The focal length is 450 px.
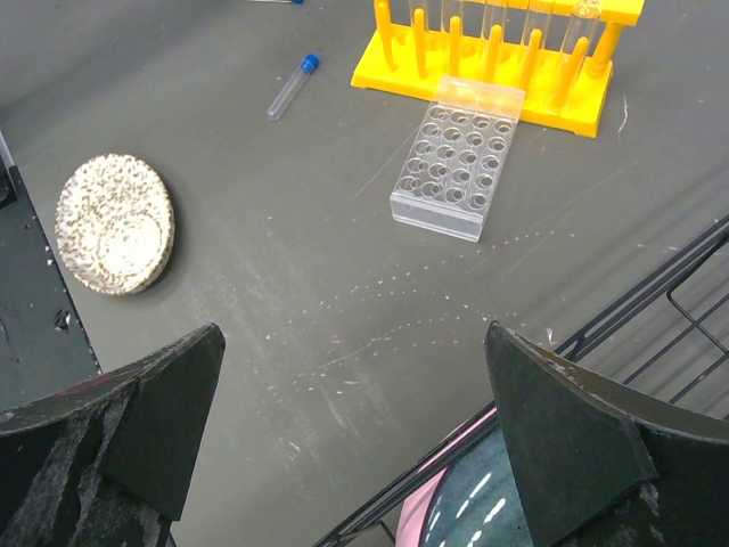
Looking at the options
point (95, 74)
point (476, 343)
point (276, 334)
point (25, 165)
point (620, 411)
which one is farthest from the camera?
point (95, 74)

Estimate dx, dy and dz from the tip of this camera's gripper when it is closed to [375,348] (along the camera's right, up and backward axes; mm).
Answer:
(12, -35, -202)

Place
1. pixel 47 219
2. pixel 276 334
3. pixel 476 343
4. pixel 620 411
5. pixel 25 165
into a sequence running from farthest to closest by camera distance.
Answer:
pixel 25 165, pixel 47 219, pixel 276 334, pixel 476 343, pixel 620 411

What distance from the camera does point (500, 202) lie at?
1.253 ft

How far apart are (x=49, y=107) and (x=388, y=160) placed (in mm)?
407

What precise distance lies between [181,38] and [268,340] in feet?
1.277

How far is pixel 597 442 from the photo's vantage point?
0.265 feet

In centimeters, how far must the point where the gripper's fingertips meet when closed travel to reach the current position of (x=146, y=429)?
6.9

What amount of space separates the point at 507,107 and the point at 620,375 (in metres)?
0.232

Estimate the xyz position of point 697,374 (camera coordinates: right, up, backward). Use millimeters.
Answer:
(234, -68, -310)

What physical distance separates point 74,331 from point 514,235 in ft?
1.283

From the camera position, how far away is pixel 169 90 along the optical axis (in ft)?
1.604

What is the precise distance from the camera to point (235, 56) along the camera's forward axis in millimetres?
494

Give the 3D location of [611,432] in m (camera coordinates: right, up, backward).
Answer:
(0.043, -0.027, -0.076)

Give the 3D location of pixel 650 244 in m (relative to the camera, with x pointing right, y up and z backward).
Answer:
(0.227, 0.026, -0.350)

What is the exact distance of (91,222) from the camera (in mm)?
429

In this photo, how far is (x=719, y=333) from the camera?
0.318 meters

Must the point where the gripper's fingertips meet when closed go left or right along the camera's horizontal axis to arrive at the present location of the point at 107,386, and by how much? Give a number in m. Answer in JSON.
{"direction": "left", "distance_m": 0.050}

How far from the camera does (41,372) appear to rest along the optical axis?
381 millimetres

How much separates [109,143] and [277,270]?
255 millimetres

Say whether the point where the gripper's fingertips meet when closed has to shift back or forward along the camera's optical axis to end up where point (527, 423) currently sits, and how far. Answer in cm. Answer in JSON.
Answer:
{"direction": "back", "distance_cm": 3.5}

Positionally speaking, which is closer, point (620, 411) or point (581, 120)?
point (620, 411)

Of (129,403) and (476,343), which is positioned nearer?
(129,403)

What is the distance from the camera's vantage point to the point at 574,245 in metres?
0.358

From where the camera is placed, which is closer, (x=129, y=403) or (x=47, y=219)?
(x=129, y=403)

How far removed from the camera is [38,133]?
0.496m

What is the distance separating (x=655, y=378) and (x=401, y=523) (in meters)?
0.204
